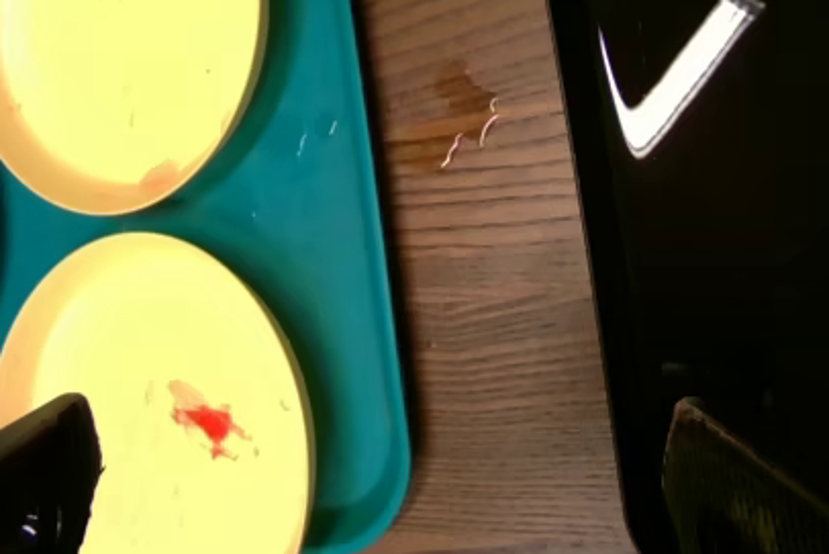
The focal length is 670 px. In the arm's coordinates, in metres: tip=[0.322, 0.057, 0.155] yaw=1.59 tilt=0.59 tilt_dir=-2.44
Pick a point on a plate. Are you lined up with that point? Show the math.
Plate: at (145, 332)
Where the gripper would land: (550, 292)
Gap right in the picture ≈ -0.183 m
Gap up in the picture ≈ -0.028 m
Picture right, in the arm's axes = (cos(yaw), sin(yaw)) = (cos(1.59), sin(1.59)) = (-0.019, 1.000)
Picture up, in the arm's axes = (-sin(yaw), cos(yaw)) = (-1.000, -0.019)
Move = gap right × picture right + gap up × picture up = -0.183 × (-0.019, 1.000) + (-0.028) × (-1.000, -0.019) = (0.031, -0.182) m
New position = tip + move = (0.322, 0.057) + (0.031, -0.182) = (0.353, -0.125) m
Distance to move = √(0.031² + (-0.182)²) = 0.185 m
Lined up (within 0.02 m)? 0.185 ≥ 0.02, so no
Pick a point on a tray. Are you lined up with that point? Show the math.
Tray: at (276, 209)
Where the gripper would land: (550, 292)
Gap right in the picture ≈ -0.116 m
Gap up in the picture ≈ 0.029 m
Picture right, in the arm's axes = (cos(yaw), sin(yaw)) = (cos(1.59), sin(1.59)) = (-0.019, 1.000)
Picture up, in the arm's axes = (-sin(yaw), cos(yaw)) = (-1.000, -0.019)
Move = gap right × picture right + gap up × picture up = -0.116 × (-0.019, 1.000) + 0.029 × (-1.000, -0.019) = (-0.027, -0.117) m
New position = tip + move = (0.322, 0.057) + (-0.027, -0.117) = (0.295, -0.060) m
Distance to move = √((-0.027)² + (-0.117)²) = 0.120 m
Lined up (within 0.02 m)? 0.120 ≥ 0.02, so no
